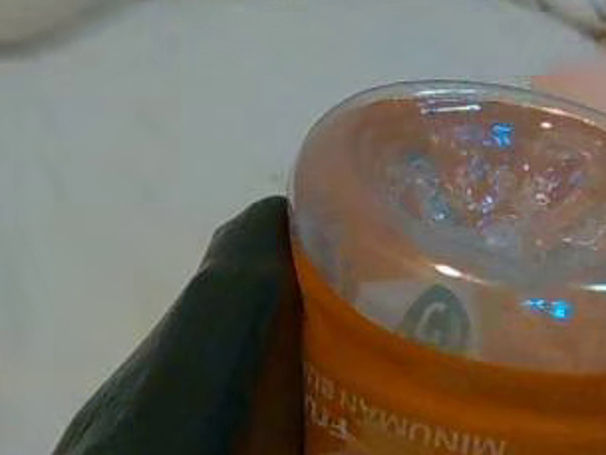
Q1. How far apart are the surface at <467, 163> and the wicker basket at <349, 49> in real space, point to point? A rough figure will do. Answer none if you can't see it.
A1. none

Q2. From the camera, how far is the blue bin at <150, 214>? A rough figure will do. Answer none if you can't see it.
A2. none

Q3. Point to an orange juice bottle, then give the depth in cm. Answer none if you can't see it.
A3. <493, 352>, 7 cm

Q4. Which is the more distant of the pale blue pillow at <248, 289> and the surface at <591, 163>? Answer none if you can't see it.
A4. none

